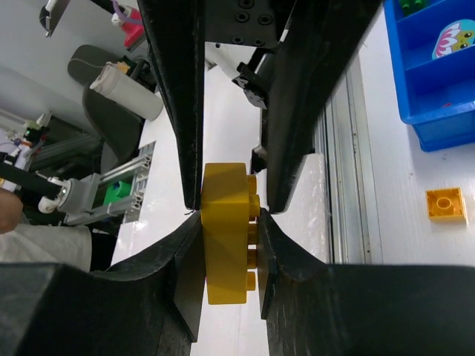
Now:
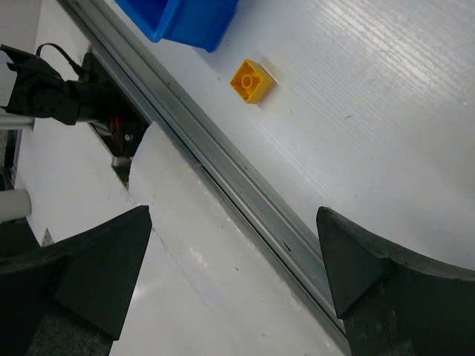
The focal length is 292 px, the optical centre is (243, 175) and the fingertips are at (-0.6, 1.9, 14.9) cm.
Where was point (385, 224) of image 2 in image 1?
out of view
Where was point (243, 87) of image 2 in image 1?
[436, 204]
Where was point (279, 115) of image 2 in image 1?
[440, 245]
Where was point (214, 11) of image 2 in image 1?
[463, 132]
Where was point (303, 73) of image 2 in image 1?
out of view
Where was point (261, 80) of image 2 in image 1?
[460, 214]
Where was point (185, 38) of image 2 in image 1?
[421, 132]
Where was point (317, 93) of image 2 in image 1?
out of view
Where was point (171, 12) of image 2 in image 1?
[439, 116]
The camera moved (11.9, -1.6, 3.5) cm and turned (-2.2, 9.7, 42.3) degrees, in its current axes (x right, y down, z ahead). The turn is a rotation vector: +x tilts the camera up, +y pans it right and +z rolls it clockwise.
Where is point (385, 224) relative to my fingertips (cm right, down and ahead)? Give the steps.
Match in image 1: out of view, so can't triangulate
Estimated depth ~ 25.7 cm
Right of the camera = (x - centre x) * depth / focal length = (385 - 243) * 25.7 / 292 = 12.5 cm
Down from the camera = (y - centre y) * depth / focal length = (224 - 175) * 25.7 / 292 = 4.3 cm
From the fingertips = (right, down, depth) - fingertips = (12.5, 4.3, 25.7) - (-0.6, 1.9, 14.9) = (13.1, 2.4, 10.8) cm
Would the fingertips close on that exact spot? no
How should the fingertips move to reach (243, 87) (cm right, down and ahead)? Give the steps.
Match in image 1: (436, 204)
Lens distortion: small
Corrected for the turn = (436, 204) rotated by (2.2, -9.7, -42.3) degrees = (345, 82)
Shift in x = 345 - 243 = 102 px
Pixels from centre = 345 - 243 = 102 px
Depth = (focal length * move right - pixels from centre * move ahead) / shift = (292 * 11.9 - 102 * 3.5) / 102 = (3474.8 - 357) / 102 = 3117.8 / 102 = 30.6 cm
Right of the camera = (x - centre x) * depth / focal length = (243 - 243) * 30.6 / 292 = 0.0 cm
Down from the camera = (y - centre y) * depth / focal length = (87 - 175) * 30.6 / 292 = -9.2 cm
From the fingertips = (right, down, depth) - fingertips = (0.0, -9.2, 30.6) - (-0.6, 1.9, 14.9) = (0.6, -11.1, 15.7) cm
Would the fingertips close on that exact spot? no
